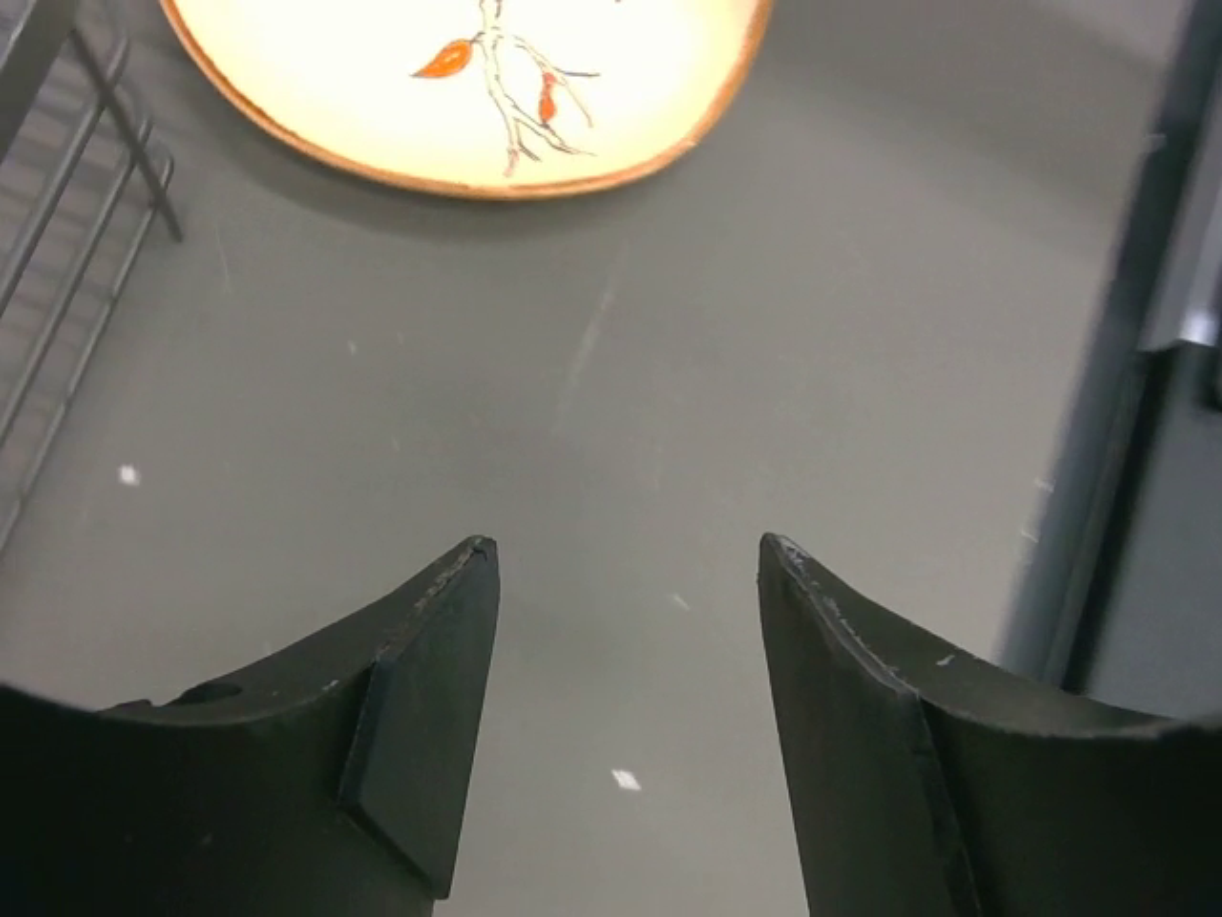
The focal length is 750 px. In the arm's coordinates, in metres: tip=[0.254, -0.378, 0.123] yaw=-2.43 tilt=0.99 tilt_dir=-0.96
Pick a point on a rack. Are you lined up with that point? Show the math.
Rack: pixel (73, 123)
Spot straight below the gripper: (581, 551)
Gap right in the picture ≈ -0.159 m
Gap up in the picture ≈ 0.132 m
Picture right, in the arm's axes = (cos(yaw), sin(yaw)) = (cos(-2.43), sin(-2.43)) = (-0.757, -0.653)
Picture up, in the arm's axes = (-sin(yaw), cos(yaw)) = (0.653, -0.757)
Move = gap right × picture right + gap up × picture up = -0.159 × (-0.757, -0.653) + 0.132 × (0.653, -0.757) = (0.207, 0.004) m
New position = tip + move = (0.254, -0.378) + (0.207, 0.004) = (0.461, -0.374) m
Distance to move = √(0.207² + 0.004²) = 0.207 m
Lined up (within 0.02 m)? 0.207 ≥ 0.02, so no
